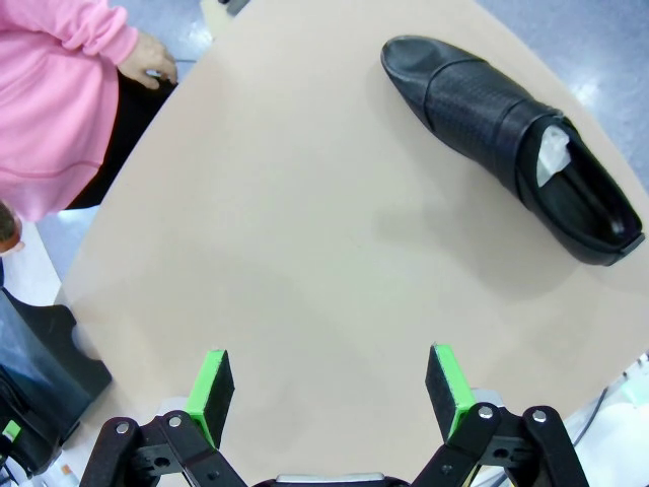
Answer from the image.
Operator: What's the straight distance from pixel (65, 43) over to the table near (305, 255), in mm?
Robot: 546 millimetres.
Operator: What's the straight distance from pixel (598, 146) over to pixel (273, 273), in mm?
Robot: 366 millimetres.
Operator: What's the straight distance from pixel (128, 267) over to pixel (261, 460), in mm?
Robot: 326 millimetres.
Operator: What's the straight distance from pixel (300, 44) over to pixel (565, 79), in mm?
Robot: 1131 millimetres.
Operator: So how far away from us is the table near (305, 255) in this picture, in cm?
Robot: 38.3 centimetres.
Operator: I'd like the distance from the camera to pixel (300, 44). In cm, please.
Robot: 35.5 centimetres.
